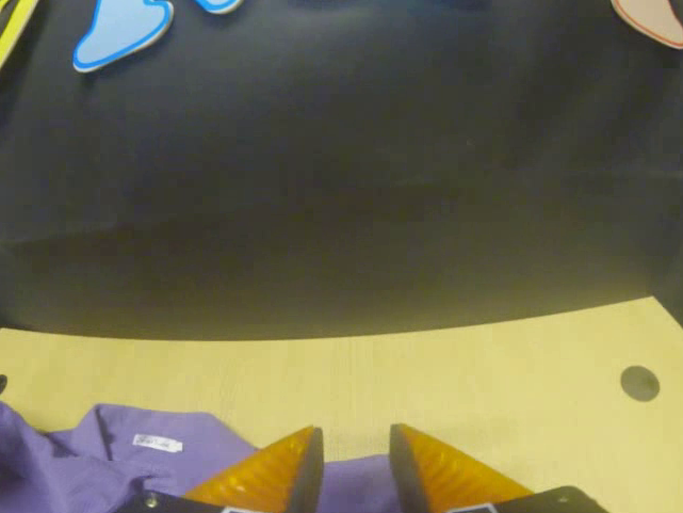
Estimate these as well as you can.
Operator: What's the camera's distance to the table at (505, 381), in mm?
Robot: The depth is 281 mm.
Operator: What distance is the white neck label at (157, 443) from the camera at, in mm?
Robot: That's 234 mm.
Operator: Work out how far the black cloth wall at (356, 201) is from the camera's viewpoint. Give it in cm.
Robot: That's 27.5 cm.
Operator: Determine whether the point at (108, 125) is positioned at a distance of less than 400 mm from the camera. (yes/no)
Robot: Yes
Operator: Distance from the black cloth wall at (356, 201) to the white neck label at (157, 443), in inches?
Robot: Best guess: 12.0 in.
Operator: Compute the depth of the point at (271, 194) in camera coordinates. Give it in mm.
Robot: Approximately 274 mm.
